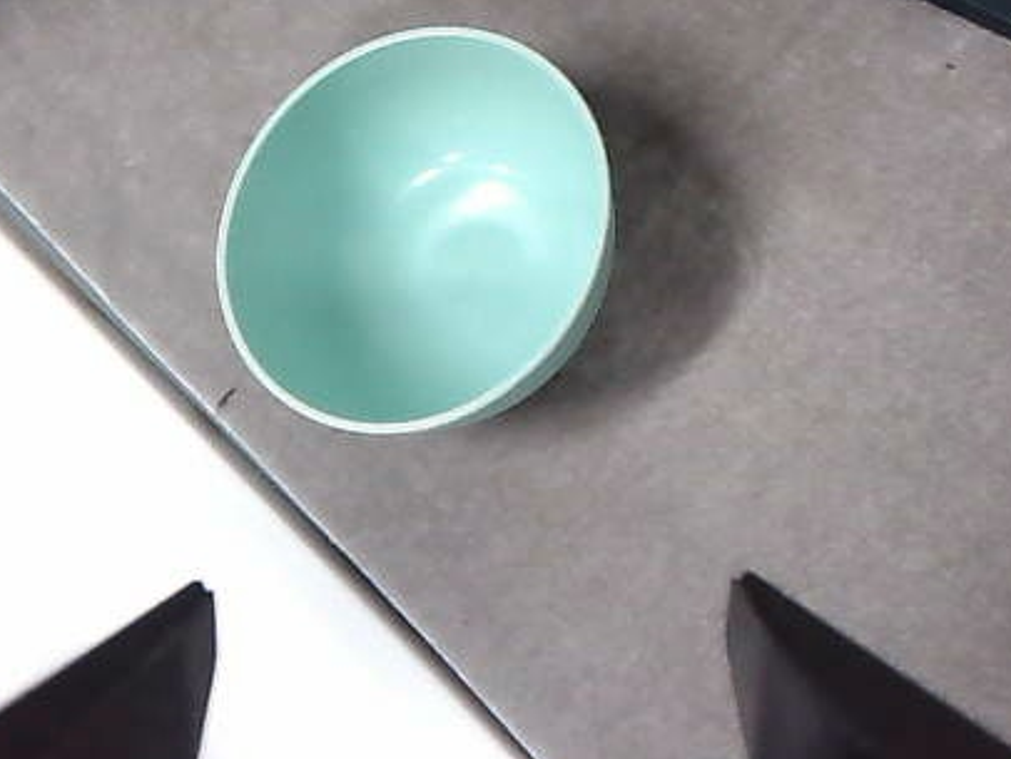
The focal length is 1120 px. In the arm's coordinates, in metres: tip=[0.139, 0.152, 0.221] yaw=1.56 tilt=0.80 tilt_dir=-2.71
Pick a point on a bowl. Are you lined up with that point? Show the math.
Bowl: pixel (417, 237)
Where the gripper would land if lowered vertically: (770, 690)
Offset right in the picture ≈ -0.100 m
Offset up in the picture ≈ 0.140 m
Picture right, in the arm's axes = (cos(yaw), sin(yaw)) = (cos(1.56), sin(1.56)) = (0.011, 1.000)
Picture up, in the arm's axes = (-sin(yaw), cos(yaw)) = (-1.000, 0.011)
Move = offset right × picture right + offset up × picture up = -0.100 × (0.011, 1.000) + 0.140 × (-1.000, 0.011) = (-0.141, -0.098) m
Goal = tip + move = (0.139, 0.152) + (-0.141, -0.098) = (-0.002, 0.054) m
Length of the move = √((-0.141)² + (-0.098)²) = 0.172 m
Lined up (within 0.02 m)? 0.172 ≥ 0.02, so no
